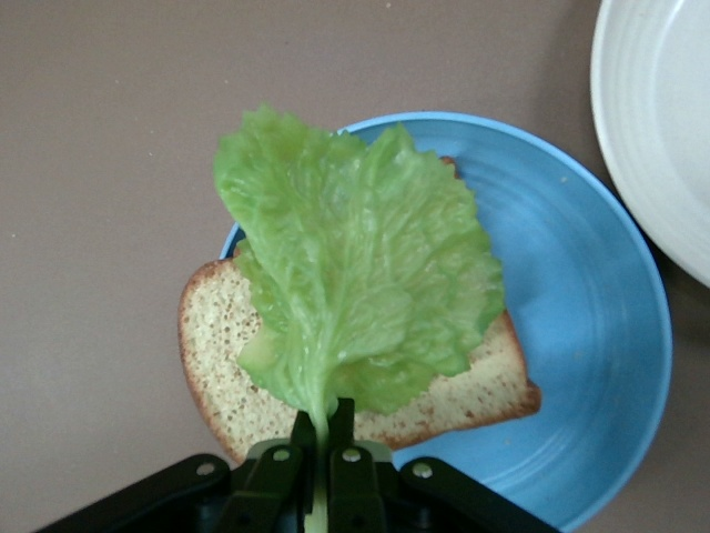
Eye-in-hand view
Work out how far pixel 283,92 is from the camera's viewpoint. Report lengths in mm. Tell me briefly.
About 221mm from the camera.
Which one is more in the foreground, pixel 588,418 or pixel 297,479? Tell me briefly.
The nearer one is pixel 297,479.
camera to pixel 245,305 distance pls
Report lengths in mm. Tell me briefly.
Somewhere near 183mm.
In this picture, how far from the camera is pixel 308,64, in mm? Tell me briefly.
The depth is 217mm.
What distance is pixel 117,102 from the camera at, in mm? Tell me briefly.
About 246mm.
From where this photo was taken, how far away is pixel 128,424, in mm? Tell me briefly.
Pixel 128,424 sits about 260mm away.
